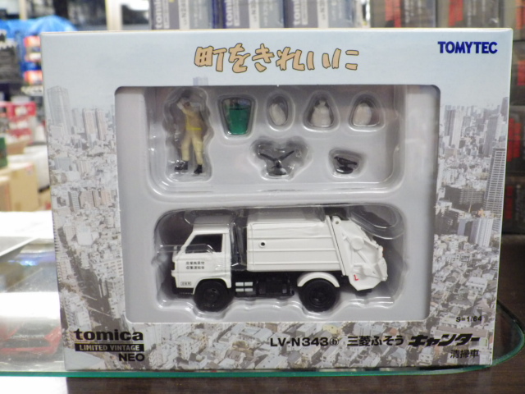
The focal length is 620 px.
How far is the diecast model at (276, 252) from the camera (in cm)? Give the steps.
Opposite edges: (172, 261), (386, 261)
Physical size ≈ 8.2 cm
Apparent size = 386 − 172 = 214 px
Depth = focal length × physical size / apparent size = 620 × 8.2 / 214 = 23.8 cm
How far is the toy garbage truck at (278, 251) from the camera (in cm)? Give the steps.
Opposite edges: (171, 260), (386, 260)
Physical size ≈ 8.2 cm
Apparent size = 386 − 171 = 215 px
Depth = focal length × physical size / apparent size = 620 × 8.2 / 215 = 23.6 cm
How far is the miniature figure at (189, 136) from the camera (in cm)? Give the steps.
Opposite edges: (186, 97), (183, 171)
Physical size ≈ 2.7 cm
Apparent size = √((186 − 183)² + (171 − 97)²) = 74 px
Depth = focal length × physical size / apparent size = 620 × 2.7 / 74 = 22.6 cm
